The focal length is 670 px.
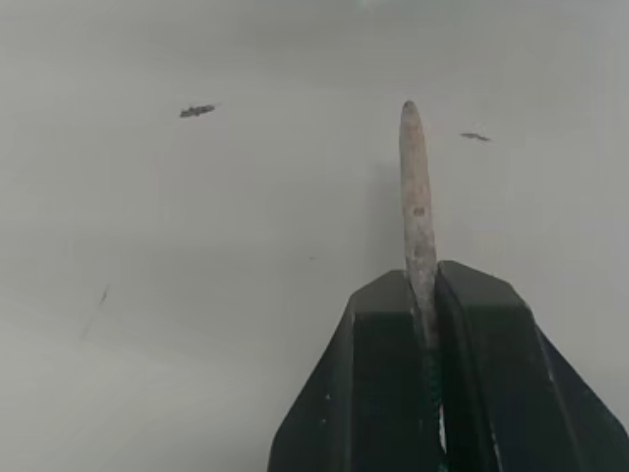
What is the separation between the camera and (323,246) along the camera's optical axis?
12.4cm

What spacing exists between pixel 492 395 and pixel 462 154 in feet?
0.257

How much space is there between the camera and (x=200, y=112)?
145mm

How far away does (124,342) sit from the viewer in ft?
0.394

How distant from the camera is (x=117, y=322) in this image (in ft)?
0.402

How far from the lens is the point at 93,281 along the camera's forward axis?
0.418 feet

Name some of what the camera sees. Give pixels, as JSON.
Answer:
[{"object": "lace", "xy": [416, 205]}]

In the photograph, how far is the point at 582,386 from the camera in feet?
0.223

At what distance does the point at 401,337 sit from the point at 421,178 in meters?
0.037

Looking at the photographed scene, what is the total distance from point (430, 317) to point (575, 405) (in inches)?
1.01

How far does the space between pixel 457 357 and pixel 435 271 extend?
0.072 feet

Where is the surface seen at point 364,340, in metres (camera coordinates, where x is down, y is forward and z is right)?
(0.011, 0.072, 0.005)

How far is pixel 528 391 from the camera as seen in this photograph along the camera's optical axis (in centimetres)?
6.5

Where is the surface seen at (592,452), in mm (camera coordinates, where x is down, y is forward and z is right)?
(21, 61, 26)

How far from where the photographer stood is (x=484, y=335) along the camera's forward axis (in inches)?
2.80
